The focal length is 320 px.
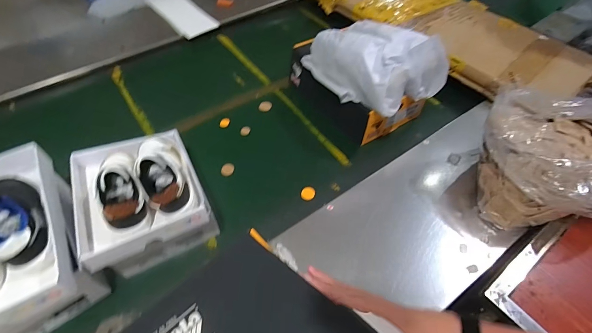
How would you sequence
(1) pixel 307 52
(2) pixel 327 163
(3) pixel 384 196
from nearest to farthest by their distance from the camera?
(3) pixel 384 196, (2) pixel 327 163, (1) pixel 307 52

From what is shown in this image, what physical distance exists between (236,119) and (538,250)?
69.0 centimetres

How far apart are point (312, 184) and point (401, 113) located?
289mm

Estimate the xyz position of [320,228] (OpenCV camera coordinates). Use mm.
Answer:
(48, 121, 616)

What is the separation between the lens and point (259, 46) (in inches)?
43.83

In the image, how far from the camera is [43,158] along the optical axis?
22.40 inches

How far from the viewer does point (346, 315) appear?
314 mm

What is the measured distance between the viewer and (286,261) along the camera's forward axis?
56.8 cm

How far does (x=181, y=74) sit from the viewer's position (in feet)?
2.975

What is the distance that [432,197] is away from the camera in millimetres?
652

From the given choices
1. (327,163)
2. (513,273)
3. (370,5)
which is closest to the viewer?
(513,273)

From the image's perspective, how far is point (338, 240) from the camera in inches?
23.88

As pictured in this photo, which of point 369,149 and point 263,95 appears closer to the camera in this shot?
point 369,149

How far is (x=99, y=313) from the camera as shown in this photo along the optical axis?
0.549 meters

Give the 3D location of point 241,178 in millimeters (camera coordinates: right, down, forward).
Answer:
(-124, 26, 721)

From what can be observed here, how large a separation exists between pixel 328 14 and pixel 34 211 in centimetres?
100.6

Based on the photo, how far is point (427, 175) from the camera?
0.679m

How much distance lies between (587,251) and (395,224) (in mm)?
310

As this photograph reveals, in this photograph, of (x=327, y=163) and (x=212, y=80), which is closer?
(x=327, y=163)

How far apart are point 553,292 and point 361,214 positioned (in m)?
0.325

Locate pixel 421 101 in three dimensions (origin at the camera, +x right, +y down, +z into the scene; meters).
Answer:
(0.315, -0.162, 0.796)

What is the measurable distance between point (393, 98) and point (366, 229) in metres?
0.275

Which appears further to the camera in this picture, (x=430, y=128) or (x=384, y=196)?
(x=430, y=128)
